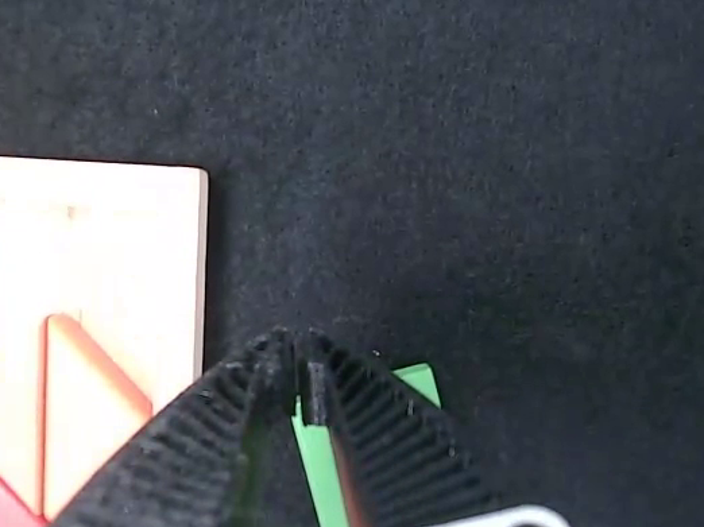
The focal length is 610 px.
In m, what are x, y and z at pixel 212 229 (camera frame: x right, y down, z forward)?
(-0.035, -0.009, 0.155)

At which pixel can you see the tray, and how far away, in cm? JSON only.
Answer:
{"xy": [69, 241], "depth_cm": 15.1}

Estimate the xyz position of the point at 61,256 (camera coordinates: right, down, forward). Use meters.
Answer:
(-0.072, -0.002, 0.151)

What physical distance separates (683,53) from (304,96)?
0.313ft

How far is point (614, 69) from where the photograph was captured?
15.5cm

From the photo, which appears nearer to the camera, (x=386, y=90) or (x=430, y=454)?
(x=430, y=454)

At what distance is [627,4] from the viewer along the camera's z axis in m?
0.154

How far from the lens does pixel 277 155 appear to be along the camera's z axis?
0.154m

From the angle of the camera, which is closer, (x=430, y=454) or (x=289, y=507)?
(x=430, y=454)

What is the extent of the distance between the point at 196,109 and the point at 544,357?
4.26 inches

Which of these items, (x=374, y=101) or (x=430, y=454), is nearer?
(x=430, y=454)

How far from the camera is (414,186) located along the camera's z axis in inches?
6.12

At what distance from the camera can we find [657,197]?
15.7cm

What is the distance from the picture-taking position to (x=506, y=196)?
0.156m

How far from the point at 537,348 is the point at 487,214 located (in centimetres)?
3.7

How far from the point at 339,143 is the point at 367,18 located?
1.24 inches

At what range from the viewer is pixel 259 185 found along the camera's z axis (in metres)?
0.154

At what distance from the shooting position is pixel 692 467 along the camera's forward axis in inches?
6.30
